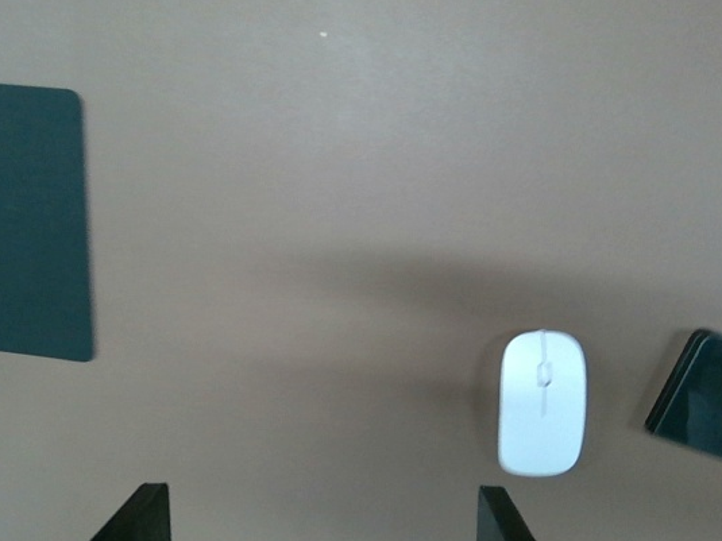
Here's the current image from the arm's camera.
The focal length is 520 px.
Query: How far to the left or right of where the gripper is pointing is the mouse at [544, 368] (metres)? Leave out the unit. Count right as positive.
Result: +0.143
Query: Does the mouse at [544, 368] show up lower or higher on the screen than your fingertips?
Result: higher
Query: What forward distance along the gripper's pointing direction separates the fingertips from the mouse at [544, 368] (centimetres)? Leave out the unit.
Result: 20.8
